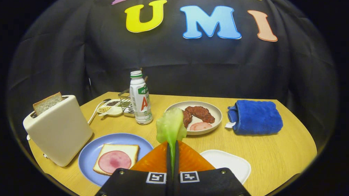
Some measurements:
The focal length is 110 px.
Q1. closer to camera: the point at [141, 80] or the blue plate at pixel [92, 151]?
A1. the blue plate at pixel [92, 151]

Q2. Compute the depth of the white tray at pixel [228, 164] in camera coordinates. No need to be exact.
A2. around 0.20 metres

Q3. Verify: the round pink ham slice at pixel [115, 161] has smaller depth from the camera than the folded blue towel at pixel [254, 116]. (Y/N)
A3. Y

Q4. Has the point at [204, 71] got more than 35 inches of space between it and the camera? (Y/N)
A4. N

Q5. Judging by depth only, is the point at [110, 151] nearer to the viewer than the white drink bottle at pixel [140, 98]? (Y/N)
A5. Y

